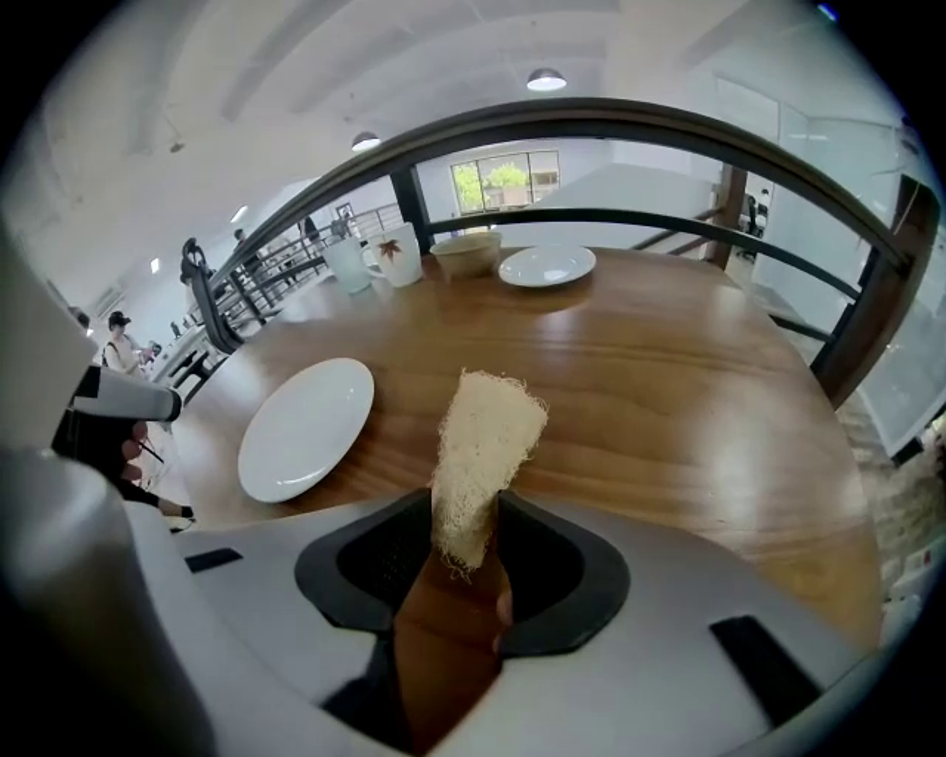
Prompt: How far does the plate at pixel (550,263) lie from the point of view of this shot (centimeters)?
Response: 29.4 cm

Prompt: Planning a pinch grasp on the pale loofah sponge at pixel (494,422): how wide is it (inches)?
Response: 1.5 in

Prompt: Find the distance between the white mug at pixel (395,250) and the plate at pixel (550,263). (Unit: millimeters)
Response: 234 mm

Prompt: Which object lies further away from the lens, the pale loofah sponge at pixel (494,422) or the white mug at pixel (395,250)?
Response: the white mug

